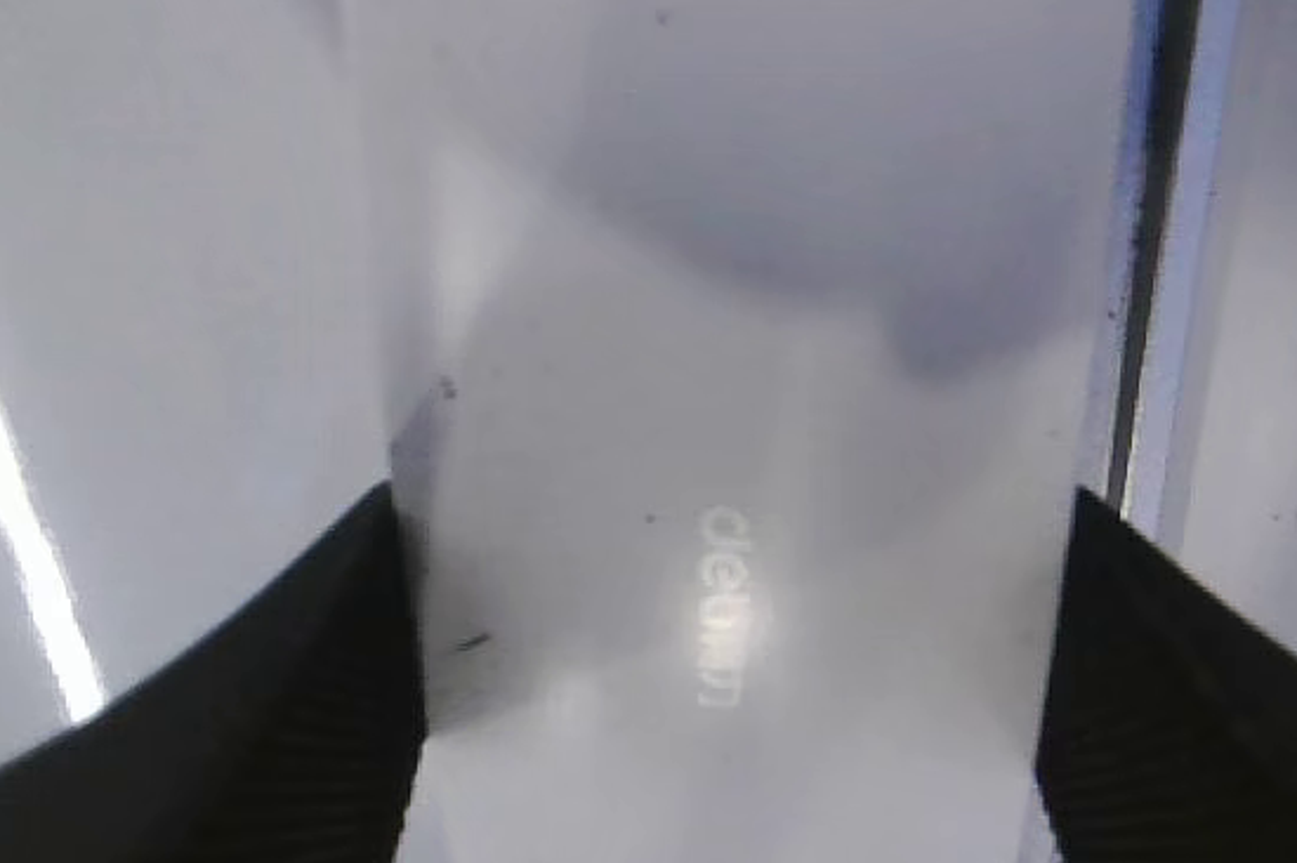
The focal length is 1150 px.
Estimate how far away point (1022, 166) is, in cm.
9.2
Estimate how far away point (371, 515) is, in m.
0.107
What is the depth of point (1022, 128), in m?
0.091
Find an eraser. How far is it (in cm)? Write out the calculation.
Location: (732, 260)
Edge pixels: (385, 359), (1090, 359)
Apparent size = 1090 - 385 = 705 px
True size ≈ 6.0 cm
Distance = focal length × true size / apparent size = 1150 × 6.0 / 705 = 9.8 cm
